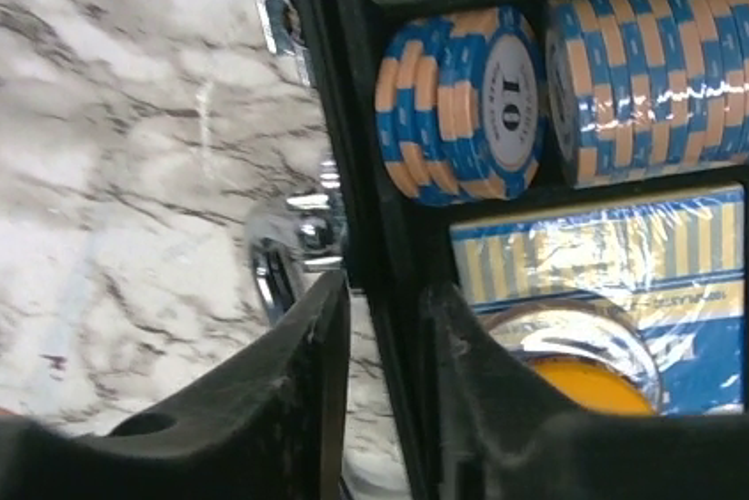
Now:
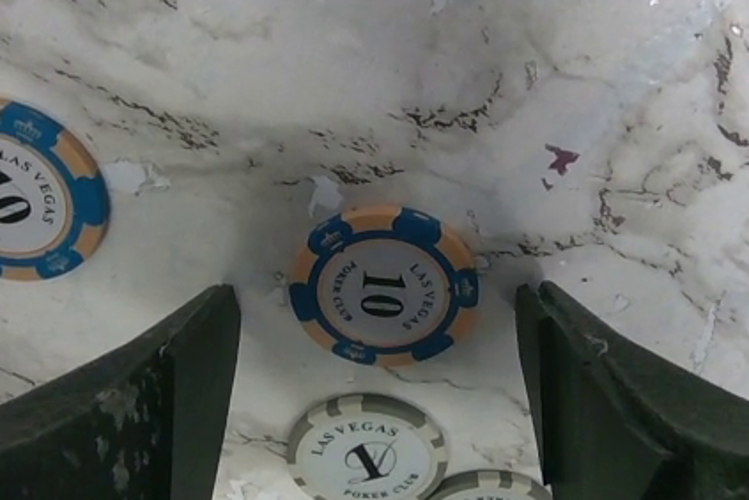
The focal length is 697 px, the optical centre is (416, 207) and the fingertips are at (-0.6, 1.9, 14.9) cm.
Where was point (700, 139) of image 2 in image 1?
[128, 334]
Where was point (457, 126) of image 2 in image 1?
out of view
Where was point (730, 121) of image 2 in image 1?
[140, 320]
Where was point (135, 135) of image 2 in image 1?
out of view
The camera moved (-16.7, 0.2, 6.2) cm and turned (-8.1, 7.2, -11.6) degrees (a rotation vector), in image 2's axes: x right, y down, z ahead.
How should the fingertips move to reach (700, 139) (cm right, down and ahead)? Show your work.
Match in image 1: (128, 334)
Lens distortion: small
Corrected for the turn = (128, 334) rotated by (8.1, -7.2, 11.6) degrees = (12, 167)
Parallax in x = 12 - 700 = -688 px
Pixels from centre = 12 - 416 = -404 px
Depth = (focal length * move right - pixels from centre * move ahead) / parallax = (697 * (-16.7) - (-404) * 6.2) / (-688) = (-11639.9 - (-2504.8)) / (-688) = -9135.1 / (-688) = 13.3 cm
Right of the camera = (x - centre x) * depth / focal length = (700 - 416) * 13.3 / 697 = 5.4 cm
Down from the camera = (y - centre y) * depth / focal length = (139 - 207) * 13.3 / 697 = -1.3 cm
Offset = (right, down, depth) - fingertips = (5.4, -1.3, 13.3) - (-0.6, 1.9, 14.9) = (6.0, -3.2, -1.6) cm
If I closed now, would that point be between the fingertips? no
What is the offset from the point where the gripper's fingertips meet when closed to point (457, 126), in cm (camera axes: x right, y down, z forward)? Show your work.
Match in image 1: out of view, so can't triangulate
Depth: about 13.2 cm
Right of the camera = (x - centre x) * depth / focal length = (457 - 416) * 13.2 / 697 = 0.8 cm
Down from the camera = (y - centre y) * depth / focal length = (126 - 207) * 13.2 / 697 = -1.5 cm
Offset = (right, down, depth) - fingertips = (0.8, -1.5, 13.2) - (-0.6, 1.9, 14.9) = (1.4, -3.4, -1.7) cm
If I closed now, would that point be between the fingertips? no
